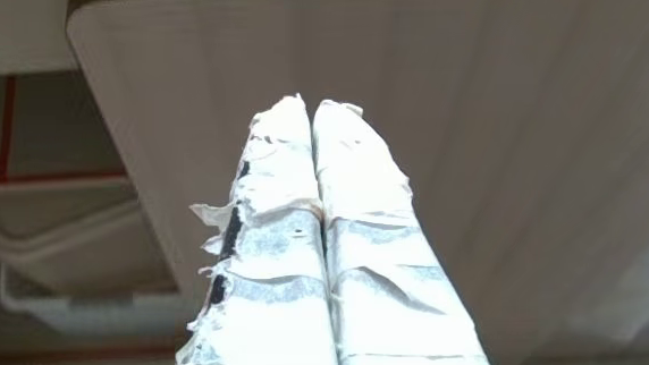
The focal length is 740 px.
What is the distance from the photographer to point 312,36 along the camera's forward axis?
1.140 feet

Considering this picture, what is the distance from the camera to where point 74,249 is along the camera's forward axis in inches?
31.38

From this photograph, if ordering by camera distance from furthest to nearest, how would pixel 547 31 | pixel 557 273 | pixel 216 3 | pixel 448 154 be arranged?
pixel 557 273, pixel 448 154, pixel 547 31, pixel 216 3

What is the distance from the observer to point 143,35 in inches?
13.04

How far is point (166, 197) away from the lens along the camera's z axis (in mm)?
482

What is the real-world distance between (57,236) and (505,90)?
54.3 cm

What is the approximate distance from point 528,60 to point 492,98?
0.112 feet

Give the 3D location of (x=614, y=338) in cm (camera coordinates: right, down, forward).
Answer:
(34.1, 18.5, 91.7)

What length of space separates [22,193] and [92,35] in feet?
1.665

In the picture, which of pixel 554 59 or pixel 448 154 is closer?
pixel 554 59

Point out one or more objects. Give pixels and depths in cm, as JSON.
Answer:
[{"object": "cabinet", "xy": [485, 128], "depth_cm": 44.5}]

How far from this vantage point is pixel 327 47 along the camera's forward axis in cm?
35.6

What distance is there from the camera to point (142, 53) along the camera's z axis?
343 millimetres

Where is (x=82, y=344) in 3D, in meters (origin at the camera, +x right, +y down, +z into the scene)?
(-0.335, 0.223, 0.992)

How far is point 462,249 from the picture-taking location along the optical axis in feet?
2.055

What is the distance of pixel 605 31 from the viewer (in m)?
0.369

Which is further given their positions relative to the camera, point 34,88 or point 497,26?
point 34,88

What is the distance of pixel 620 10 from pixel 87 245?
60.9 cm
